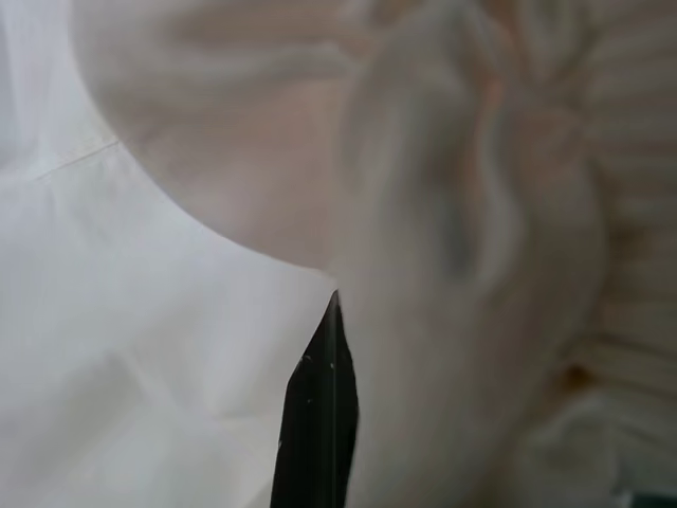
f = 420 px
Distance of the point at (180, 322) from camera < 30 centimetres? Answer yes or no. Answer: yes
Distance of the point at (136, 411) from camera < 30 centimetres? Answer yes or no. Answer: yes
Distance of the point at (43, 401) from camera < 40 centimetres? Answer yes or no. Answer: yes
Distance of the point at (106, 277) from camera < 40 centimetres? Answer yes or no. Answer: yes
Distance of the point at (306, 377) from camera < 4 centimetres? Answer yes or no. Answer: no
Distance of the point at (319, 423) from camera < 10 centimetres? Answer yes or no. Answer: yes
